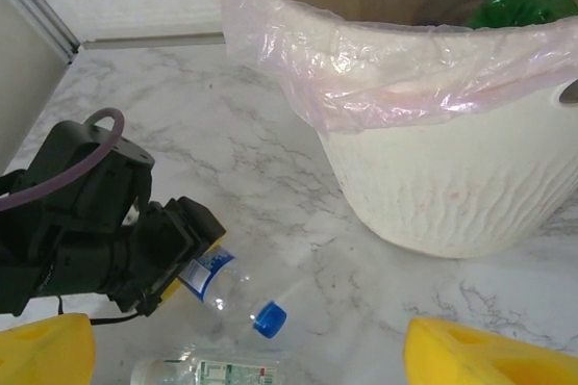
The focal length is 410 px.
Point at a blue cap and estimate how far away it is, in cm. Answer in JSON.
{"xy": [270, 318], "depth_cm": 37.4}
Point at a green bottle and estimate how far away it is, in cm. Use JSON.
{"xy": [523, 5], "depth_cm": 24.6}
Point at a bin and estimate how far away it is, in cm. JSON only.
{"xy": [455, 167], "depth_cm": 23.8}
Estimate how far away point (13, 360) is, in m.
0.069
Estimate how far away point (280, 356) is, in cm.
36.4
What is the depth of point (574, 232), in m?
0.374
